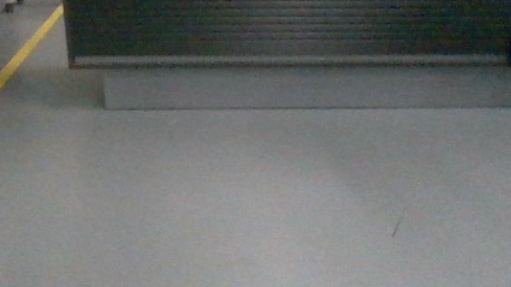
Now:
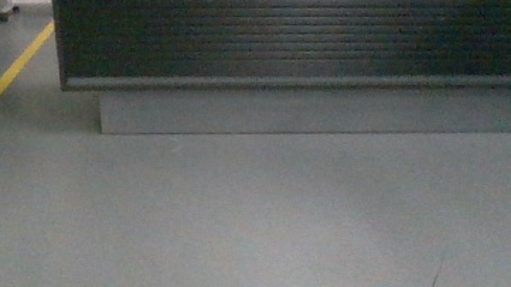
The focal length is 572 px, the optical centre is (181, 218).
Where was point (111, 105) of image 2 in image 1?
[114, 82]
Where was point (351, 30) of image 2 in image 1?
[332, 13]
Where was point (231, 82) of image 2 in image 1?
[223, 61]
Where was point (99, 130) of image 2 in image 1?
[103, 106]
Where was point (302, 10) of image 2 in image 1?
out of view
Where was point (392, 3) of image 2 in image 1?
out of view
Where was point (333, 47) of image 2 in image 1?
[315, 28]
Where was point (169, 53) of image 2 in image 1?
[166, 34]
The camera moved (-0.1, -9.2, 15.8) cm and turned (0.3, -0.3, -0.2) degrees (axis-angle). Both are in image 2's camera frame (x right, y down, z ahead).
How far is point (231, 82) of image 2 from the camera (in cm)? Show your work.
Match in image 1: (223, 61)
Lens distortion: small
Corrected for the turn = (223, 61) rotated by (-0.3, 0.3, 0.2) degrees = (226, 64)
Shift in y = 64 − 82 = -18 px
Pixels from centre = 64 − 218 = -154 px
Depth = (focal length × move down − pixels from centre × move ahead) ÷ shift = (572 × (-9.2) − (-154) × 15.8) ÷ (-18) = (-5262.4 − (-2433.2)) ÷ (-18) = -2829.2 ÷ (-18) = 157.2 cm
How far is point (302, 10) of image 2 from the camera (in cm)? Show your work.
Match in image 1: out of view, so can't triangulate
Depth by eye ≈ 148.6 cm
